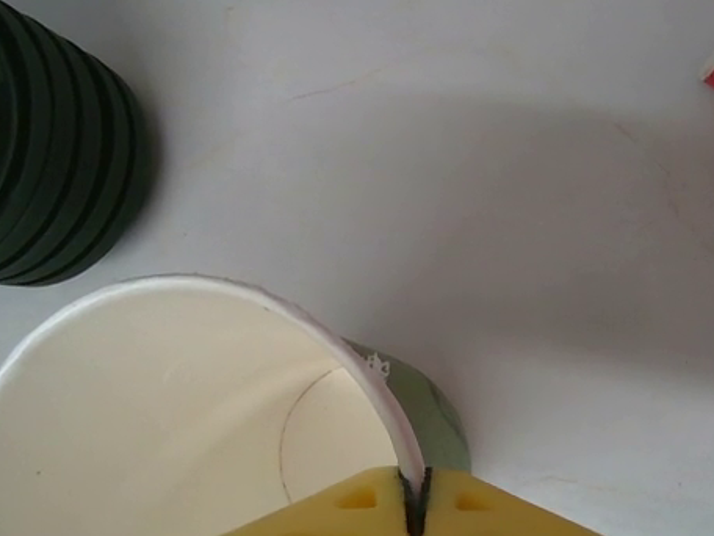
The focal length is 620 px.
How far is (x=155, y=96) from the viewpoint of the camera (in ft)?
0.797

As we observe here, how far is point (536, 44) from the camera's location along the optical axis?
7.57 inches

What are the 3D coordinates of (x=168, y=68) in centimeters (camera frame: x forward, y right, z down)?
(24.2, -7.1, -7.6)

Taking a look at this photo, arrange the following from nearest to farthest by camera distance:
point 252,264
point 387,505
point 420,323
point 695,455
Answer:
point 387,505 → point 695,455 → point 420,323 → point 252,264

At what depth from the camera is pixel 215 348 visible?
132mm

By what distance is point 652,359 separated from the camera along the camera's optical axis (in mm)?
174

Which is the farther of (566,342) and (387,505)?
(566,342)

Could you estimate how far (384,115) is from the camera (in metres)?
0.209

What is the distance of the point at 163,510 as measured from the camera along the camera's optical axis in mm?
144

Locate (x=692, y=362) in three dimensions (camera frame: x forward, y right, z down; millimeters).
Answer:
(170, 97, 27)

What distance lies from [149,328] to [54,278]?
13.0cm

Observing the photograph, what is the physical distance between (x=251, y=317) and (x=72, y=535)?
57 millimetres

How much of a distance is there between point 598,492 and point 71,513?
140 millimetres

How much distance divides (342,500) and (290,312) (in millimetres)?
27

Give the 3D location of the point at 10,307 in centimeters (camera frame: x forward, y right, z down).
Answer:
(26.2, -14.1, 1.6)

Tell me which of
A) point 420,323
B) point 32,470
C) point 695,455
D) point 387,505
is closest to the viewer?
point 387,505

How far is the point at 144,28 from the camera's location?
24.7 centimetres

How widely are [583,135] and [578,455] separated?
0.098 metres

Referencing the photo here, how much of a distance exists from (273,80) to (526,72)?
0.090 m

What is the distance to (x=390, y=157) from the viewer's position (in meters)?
0.207

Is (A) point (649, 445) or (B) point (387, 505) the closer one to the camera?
(B) point (387, 505)

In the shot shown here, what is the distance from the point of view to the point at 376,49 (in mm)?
212

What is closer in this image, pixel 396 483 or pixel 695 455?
pixel 396 483
